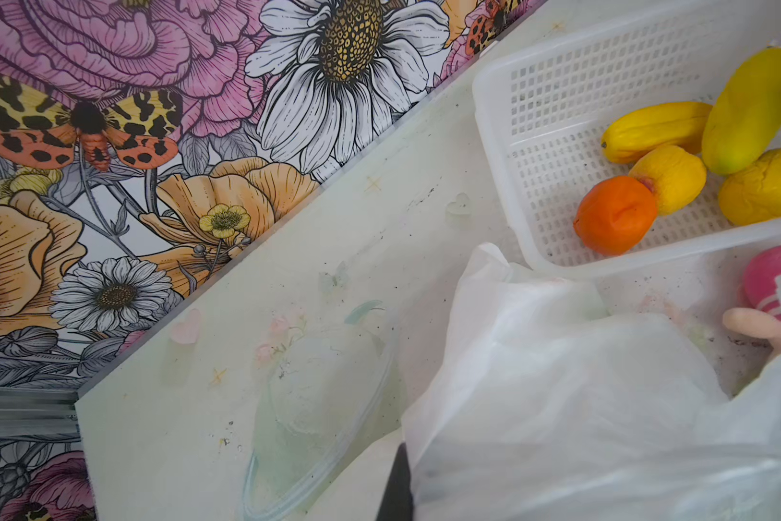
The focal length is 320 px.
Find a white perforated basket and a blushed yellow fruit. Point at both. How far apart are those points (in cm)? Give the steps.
White perforated basket: pixel (551, 94), depth: about 42.2 cm
Blushed yellow fruit: pixel (670, 171), depth: about 33.4 cm
Difference in the image plane: about 14.8 cm
Depth difference = 42.2 - 33.4 = 8.8 cm
Total distance = sqrt(difference in the image plane^2 + depth difference^2) = sqrt(14.8^2 + 8.8^2) = 17.2 cm
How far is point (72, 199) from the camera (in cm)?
34.4
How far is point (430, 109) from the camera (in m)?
0.516
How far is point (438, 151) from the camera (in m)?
0.483
